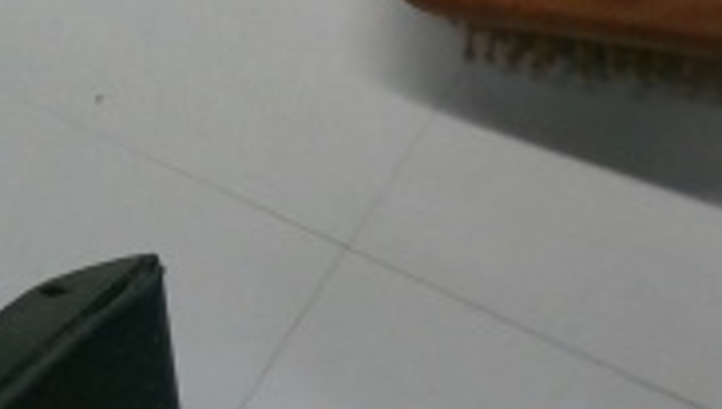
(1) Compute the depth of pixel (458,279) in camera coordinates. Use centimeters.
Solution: 20.2
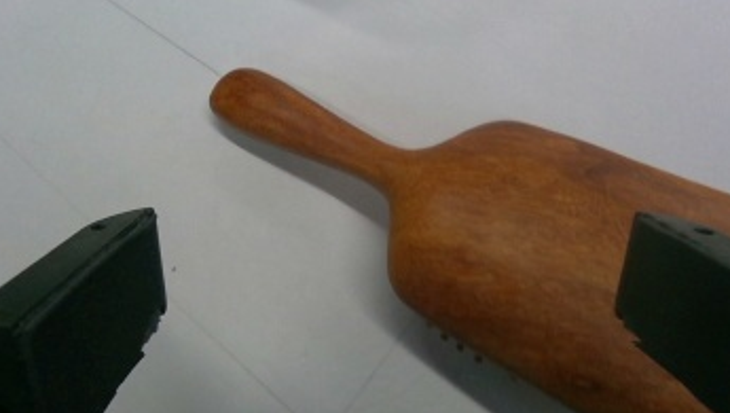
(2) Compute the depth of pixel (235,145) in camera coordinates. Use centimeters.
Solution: 21.2
